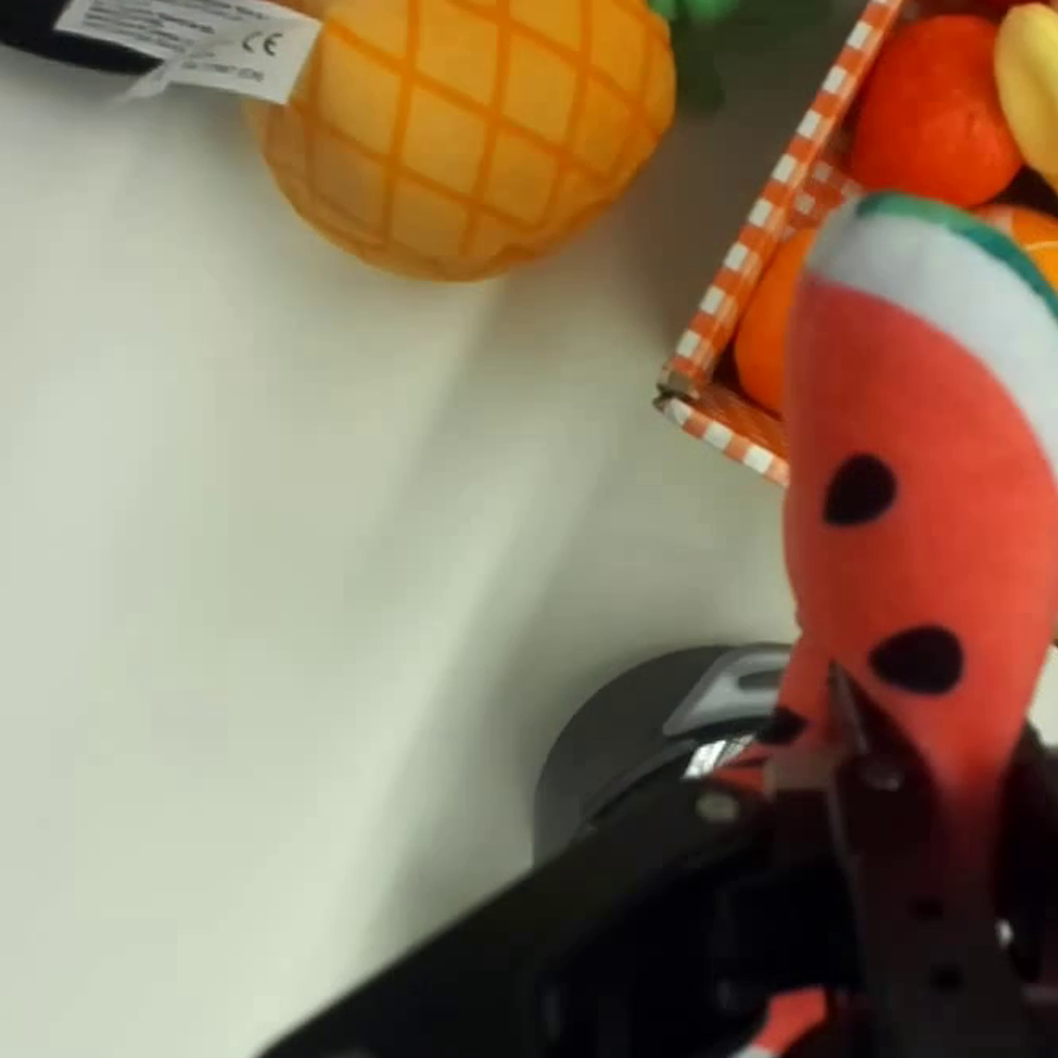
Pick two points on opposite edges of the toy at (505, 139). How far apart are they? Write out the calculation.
Actual size ≈ 9.1 cm
Edges: (259, 139), (658, 139)
Size in pixels = 658 - 259 = 399 px
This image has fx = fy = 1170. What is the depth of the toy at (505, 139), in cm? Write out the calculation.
Distance from the camera = focal length * actual size / size in pixels = 1170 * 9.1 / 399 = 26.7 cm
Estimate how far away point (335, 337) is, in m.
0.326
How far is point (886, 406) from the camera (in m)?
0.127
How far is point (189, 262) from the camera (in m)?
0.315
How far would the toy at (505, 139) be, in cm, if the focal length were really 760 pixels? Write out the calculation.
Distance from the camera = focal length * actual size / size in pixels = 760 * 9.1 / 399 = 17.3 cm
